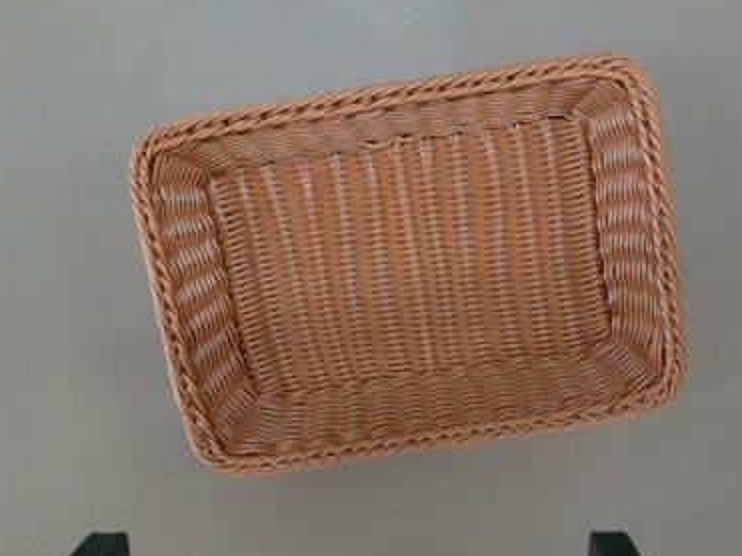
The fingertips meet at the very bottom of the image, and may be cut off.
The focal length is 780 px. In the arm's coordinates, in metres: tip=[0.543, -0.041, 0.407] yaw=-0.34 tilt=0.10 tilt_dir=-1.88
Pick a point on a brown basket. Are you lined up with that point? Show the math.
Brown basket: pixel (659, 229)
Where the gripper would land: (393, 238)
Gap right in the picture ≈ 0.174 m
Gap up in the picture ≈ 0.013 m
Picture right, in the arm's axes = (cos(yaw), sin(yaw)) = (cos(-0.34), sin(-0.34)) = (0.943, -0.333)
Picture up, in the arm's axes = (-sin(yaw), cos(yaw)) = (0.333, 0.943)
Move = gap right * picture right + gap up * picture up = 0.174 * (0.943, -0.333) + 0.013 * (0.333, 0.943) = (0.168, -0.046) m
Goal = tip + move = (0.543, -0.041) + (0.168, -0.046) = (0.711, -0.087) m
Length of the move = sqrt(0.168^2 + (-0.046)^2) = 0.174 m
Lined up (within 0.02 m)? 0.174 >= 0.02, so no
